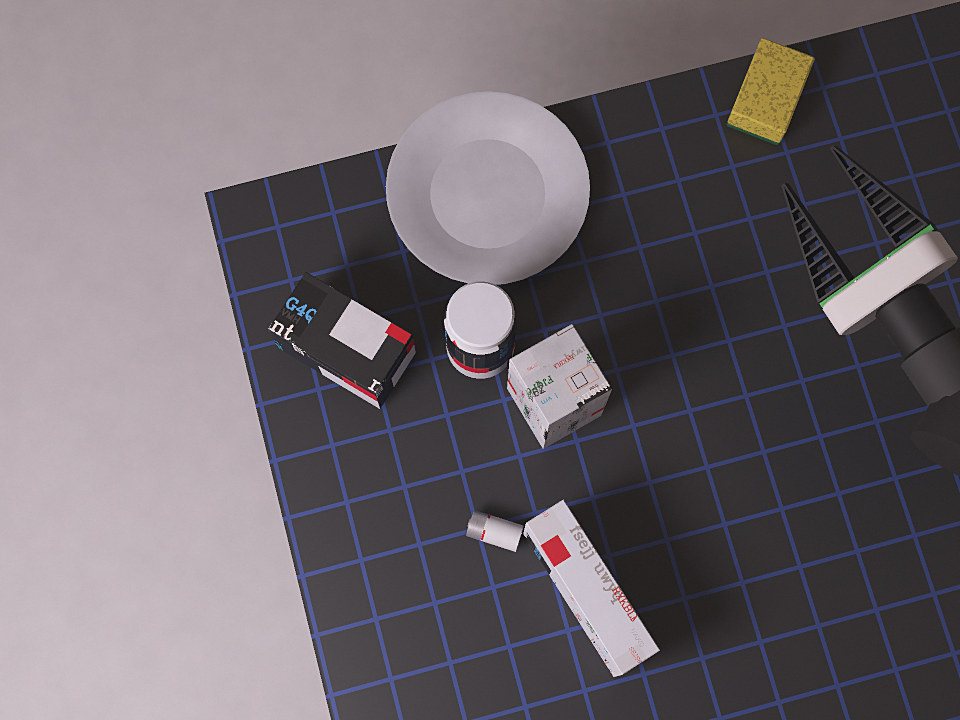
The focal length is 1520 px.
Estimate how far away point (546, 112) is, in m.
1.530
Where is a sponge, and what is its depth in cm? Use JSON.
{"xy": [770, 91], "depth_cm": 152.1}
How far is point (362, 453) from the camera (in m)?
1.476
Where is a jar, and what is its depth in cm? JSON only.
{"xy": [480, 329], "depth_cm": 137.0}
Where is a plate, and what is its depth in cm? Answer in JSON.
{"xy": [487, 188], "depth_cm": 153.2}
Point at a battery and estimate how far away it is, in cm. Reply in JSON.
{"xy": [494, 530], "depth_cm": 143.3}
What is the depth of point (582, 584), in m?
1.359
